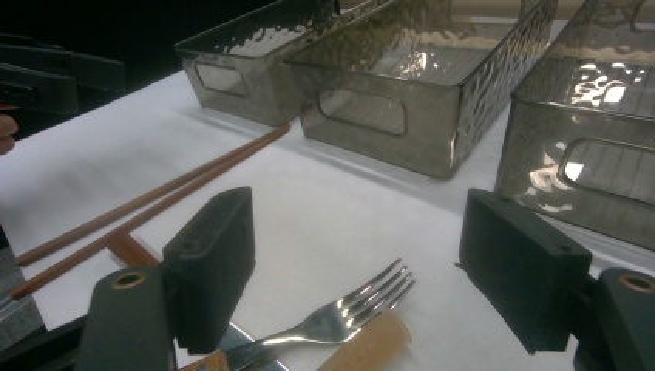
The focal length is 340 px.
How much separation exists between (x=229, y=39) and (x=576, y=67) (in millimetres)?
404

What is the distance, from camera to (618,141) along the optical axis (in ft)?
0.528

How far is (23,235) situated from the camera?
11.16 inches

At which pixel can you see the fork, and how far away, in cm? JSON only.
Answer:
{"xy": [340, 317], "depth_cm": 18.3}

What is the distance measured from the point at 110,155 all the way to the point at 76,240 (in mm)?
128

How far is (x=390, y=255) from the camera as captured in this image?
0.690 ft

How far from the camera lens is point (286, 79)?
32.6 cm

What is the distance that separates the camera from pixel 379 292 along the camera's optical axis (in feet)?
0.619

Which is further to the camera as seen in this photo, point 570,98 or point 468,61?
point 468,61

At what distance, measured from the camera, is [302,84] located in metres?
0.283

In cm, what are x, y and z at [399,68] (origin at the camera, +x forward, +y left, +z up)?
(41.2, -9.0, 14.5)

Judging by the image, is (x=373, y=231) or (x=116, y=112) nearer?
(x=373, y=231)

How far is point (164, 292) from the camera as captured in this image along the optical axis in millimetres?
71

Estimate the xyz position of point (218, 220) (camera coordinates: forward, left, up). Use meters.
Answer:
(0.087, 0.028, -0.009)

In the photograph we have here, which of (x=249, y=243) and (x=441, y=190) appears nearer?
(x=249, y=243)

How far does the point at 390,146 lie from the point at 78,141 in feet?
1.241

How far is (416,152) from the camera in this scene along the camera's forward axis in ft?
0.815

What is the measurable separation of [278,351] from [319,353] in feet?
0.070
